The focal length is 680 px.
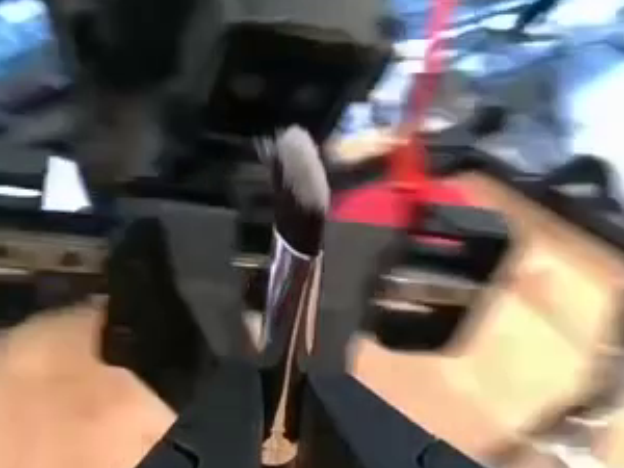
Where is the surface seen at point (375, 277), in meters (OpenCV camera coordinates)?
(0.017, 0.012, 0.194)

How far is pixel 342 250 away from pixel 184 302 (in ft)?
0.16

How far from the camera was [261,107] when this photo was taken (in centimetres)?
20.2

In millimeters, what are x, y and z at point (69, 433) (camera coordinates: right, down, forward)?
(-186, 153, 492)

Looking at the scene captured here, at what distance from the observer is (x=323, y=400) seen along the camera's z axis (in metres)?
0.09

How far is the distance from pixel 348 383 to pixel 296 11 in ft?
0.39

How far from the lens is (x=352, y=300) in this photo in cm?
18.5

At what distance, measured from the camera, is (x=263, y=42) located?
183mm

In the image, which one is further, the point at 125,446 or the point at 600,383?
the point at 125,446

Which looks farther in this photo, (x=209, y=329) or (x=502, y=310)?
(x=502, y=310)

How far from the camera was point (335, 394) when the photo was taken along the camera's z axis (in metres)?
0.09

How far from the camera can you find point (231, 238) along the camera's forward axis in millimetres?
177

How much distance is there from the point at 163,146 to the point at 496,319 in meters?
0.38

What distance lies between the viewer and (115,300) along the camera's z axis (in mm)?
179

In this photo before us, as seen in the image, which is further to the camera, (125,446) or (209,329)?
(125,446)

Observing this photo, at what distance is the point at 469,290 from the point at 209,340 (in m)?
0.11

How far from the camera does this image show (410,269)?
0.23m

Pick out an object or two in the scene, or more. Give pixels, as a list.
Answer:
- brush (286, 246)
